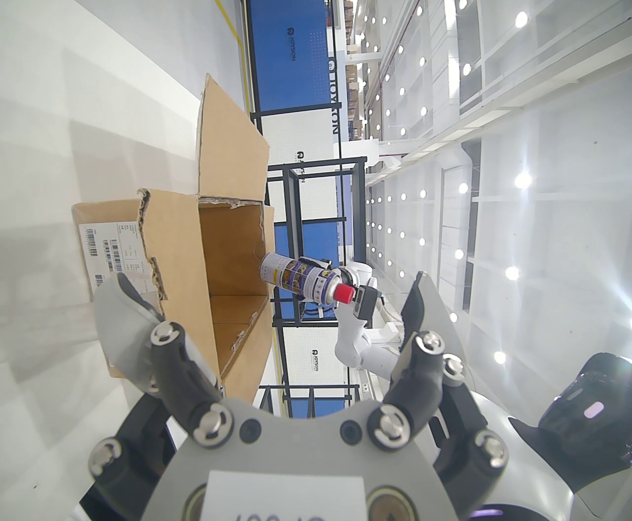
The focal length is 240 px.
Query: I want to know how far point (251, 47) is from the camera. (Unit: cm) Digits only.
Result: 279.0
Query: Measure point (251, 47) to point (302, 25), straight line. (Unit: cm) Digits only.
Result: 67.2
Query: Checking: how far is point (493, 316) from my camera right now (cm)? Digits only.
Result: 440.1
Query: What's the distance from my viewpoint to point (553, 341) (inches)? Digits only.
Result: 137.6
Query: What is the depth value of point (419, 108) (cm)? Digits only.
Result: 512.8
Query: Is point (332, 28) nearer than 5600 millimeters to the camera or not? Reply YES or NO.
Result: YES
